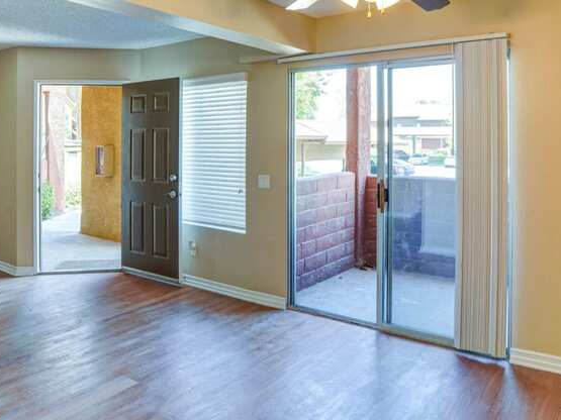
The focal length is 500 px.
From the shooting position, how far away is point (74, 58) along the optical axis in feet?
17.6

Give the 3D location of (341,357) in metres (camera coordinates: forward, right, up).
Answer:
(3.25, 0.39, -0.96)

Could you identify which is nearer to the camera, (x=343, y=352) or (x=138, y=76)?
(x=343, y=352)

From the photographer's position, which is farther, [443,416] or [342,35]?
[342,35]

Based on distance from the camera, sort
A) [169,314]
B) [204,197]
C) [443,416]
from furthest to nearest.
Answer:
1. [204,197]
2. [169,314]
3. [443,416]

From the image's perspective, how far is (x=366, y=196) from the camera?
226 inches

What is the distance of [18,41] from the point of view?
16.7ft

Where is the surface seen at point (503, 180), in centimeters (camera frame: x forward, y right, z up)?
(310, 140, 19)

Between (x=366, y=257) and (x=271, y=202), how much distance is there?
176 cm

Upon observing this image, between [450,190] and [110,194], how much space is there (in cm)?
527

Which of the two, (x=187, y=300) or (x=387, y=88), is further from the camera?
(x=187, y=300)

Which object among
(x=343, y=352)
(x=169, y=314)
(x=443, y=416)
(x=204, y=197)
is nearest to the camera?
(x=443, y=416)

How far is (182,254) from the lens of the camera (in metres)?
5.08

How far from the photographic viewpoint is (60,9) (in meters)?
3.84

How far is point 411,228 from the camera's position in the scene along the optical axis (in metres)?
3.61

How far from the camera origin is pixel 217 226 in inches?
189

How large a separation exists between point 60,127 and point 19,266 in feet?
15.7

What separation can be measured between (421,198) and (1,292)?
3.94 m

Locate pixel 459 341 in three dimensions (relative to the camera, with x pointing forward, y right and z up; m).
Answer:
(3.33, 1.20, -0.89)

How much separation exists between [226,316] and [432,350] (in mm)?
1632

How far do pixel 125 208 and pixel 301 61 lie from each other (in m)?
2.63

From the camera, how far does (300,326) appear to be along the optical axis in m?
3.86

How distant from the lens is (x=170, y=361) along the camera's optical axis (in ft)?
10.6
